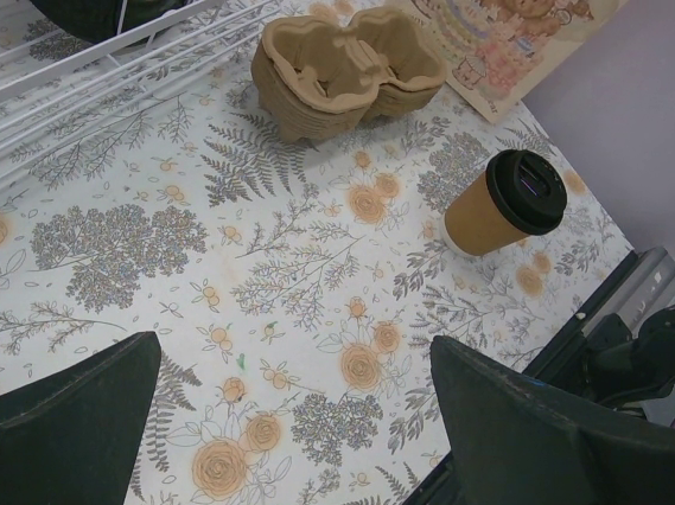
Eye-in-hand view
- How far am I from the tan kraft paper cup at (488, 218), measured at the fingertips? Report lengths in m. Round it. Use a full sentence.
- The tan kraft paper cup at (488, 218) lies roughly 0.35 m from the fingertips.
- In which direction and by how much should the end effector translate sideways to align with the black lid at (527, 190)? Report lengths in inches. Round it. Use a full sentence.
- For the fingers to line up with the black lid at (527, 190), the hand should shift 8 in to the right.
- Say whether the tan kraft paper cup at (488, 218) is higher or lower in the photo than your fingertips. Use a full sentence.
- In the photo, the tan kraft paper cup at (488, 218) appears higher than the fingertips.
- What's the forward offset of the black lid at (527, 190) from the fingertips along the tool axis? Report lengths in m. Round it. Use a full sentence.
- The forward offset of the black lid at (527, 190) from the gripper's fingertips along the gripper's axis is 0.26 m.
